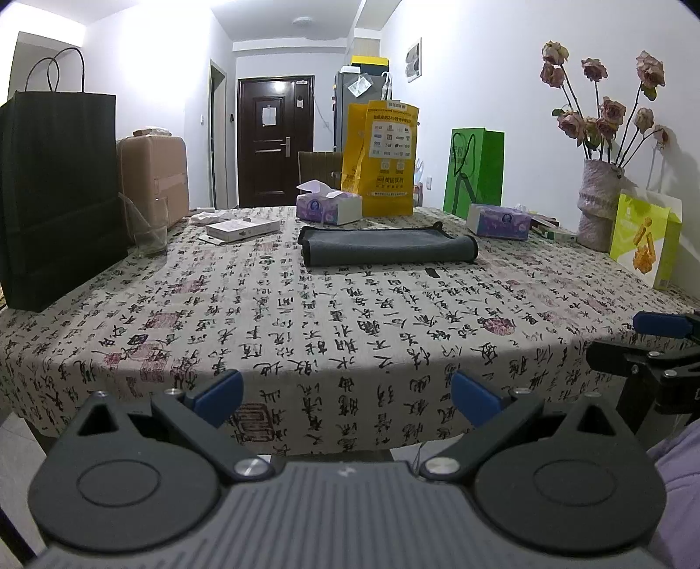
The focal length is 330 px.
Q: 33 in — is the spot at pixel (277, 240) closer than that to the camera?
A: yes
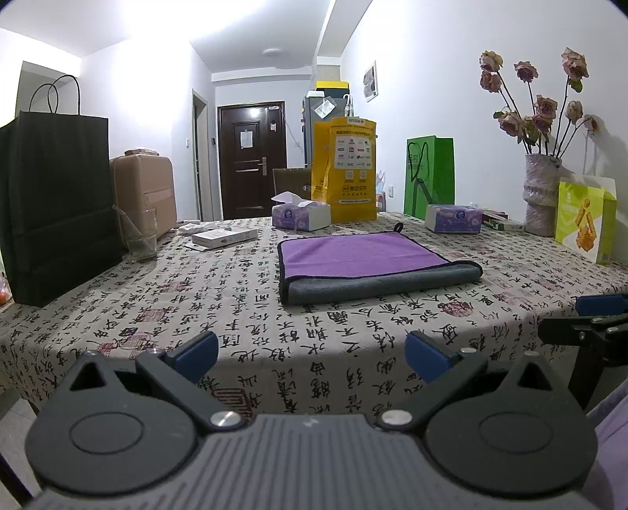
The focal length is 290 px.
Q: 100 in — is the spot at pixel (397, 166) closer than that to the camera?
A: yes
